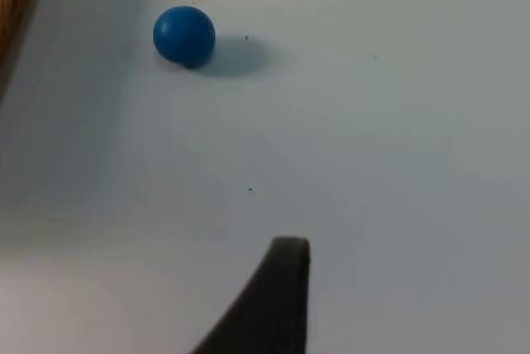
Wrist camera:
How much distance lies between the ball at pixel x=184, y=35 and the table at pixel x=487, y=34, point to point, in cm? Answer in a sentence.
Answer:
The direct distance between the ball at pixel x=184, y=35 and the table at pixel x=487, y=34 works out to 22.5 cm.
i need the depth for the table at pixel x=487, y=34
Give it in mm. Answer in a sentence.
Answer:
The camera sees the table at pixel x=487, y=34 at a depth of 534 mm.
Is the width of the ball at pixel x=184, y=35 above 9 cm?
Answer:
Nope.
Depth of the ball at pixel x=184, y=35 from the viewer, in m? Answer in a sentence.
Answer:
In camera coordinates, the ball at pixel x=184, y=35 has a depth of 0.489 m.
